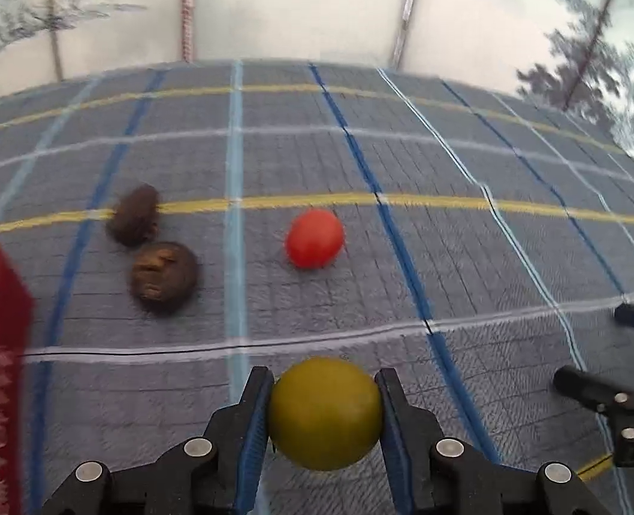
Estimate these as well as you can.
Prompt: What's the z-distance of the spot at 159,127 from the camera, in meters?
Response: Maybe 0.312 meters.

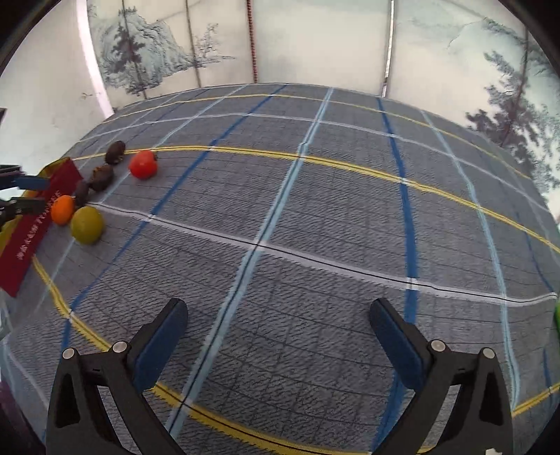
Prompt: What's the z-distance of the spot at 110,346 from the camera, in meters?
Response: Maybe 0.098 meters.

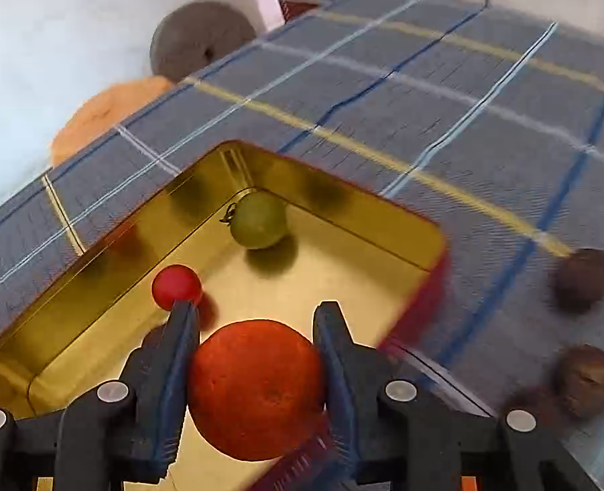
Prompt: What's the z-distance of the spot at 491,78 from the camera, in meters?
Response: Maybe 0.341 meters.

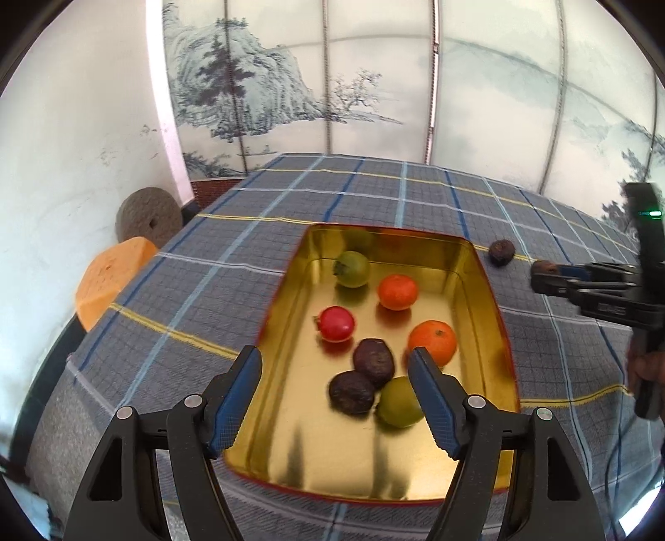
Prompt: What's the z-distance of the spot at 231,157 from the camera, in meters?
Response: Maybe 1.248 meters.

